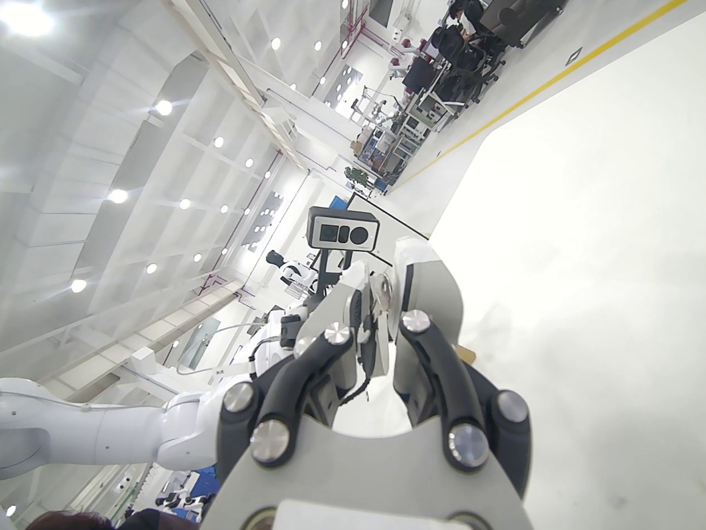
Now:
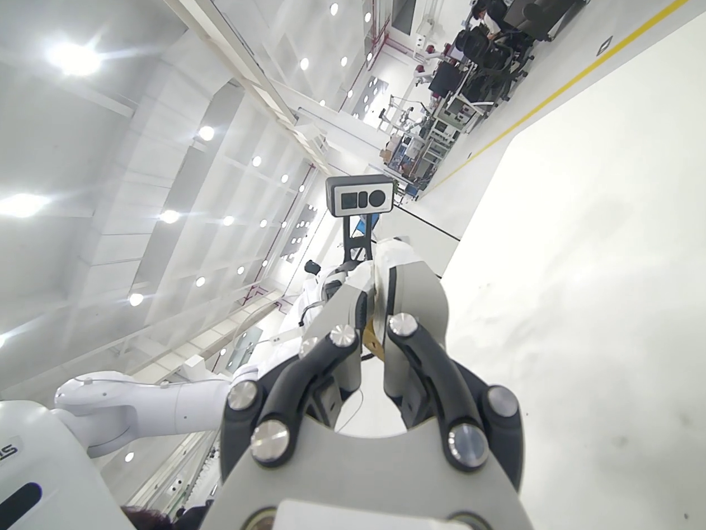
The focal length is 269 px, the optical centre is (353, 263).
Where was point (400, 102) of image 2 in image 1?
[373, 94]
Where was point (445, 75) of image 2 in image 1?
[419, 71]
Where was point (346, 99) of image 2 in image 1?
[318, 85]
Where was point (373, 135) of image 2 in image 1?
[345, 125]
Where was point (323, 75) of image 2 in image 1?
[295, 57]
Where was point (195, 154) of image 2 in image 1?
[150, 129]
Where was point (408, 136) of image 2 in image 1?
[380, 129]
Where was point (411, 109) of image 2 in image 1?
[384, 102]
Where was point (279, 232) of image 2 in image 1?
[241, 219]
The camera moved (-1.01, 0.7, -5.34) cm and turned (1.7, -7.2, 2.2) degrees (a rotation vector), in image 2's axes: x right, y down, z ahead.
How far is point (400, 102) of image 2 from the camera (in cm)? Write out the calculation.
Match in image 1: (373, 94)
Lens distortion: small
Without the rotation = (373, 94) rotated by (-1.7, 7.2, -2.2) degrees = (400, 101)
Shift in y = 101 − 102 = -1 px, too small to triangulate
Estimated depth ≈ 652.3 cm
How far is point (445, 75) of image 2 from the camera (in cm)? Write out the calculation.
Match in image 1: (419, 71)
Lens distortion: too large to triangulate
Estimated depth ≈ 519.6 cm
